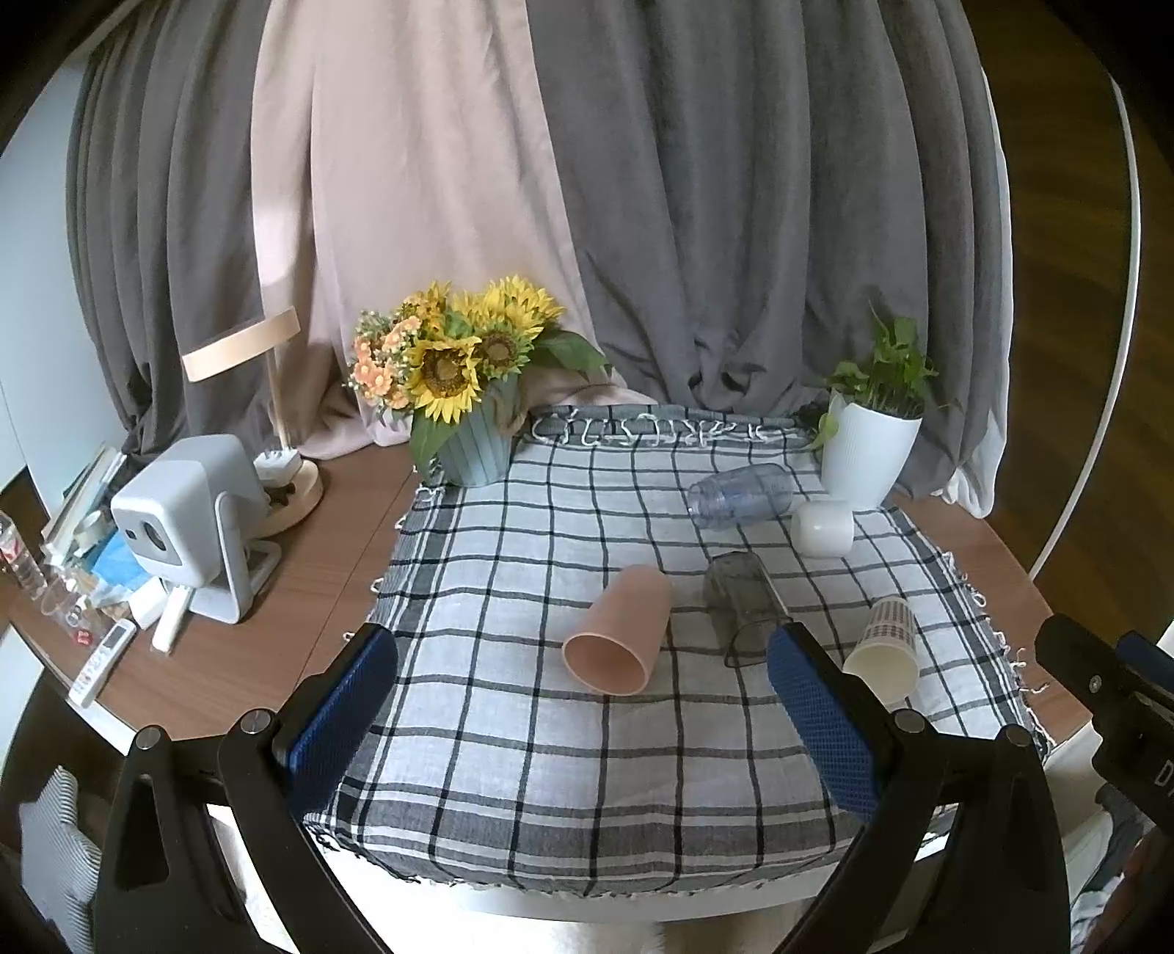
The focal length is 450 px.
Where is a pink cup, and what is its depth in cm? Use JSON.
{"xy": [621, 635], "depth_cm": 33.1}
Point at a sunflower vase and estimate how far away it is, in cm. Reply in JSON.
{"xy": [474, 441], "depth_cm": 57.2}
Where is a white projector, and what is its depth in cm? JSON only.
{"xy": [195, 525], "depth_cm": 33.4}
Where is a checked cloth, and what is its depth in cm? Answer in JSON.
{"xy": [558, 764], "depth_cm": 30.7}
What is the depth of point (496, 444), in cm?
59.4
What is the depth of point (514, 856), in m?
0.24
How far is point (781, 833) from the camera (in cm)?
24.1
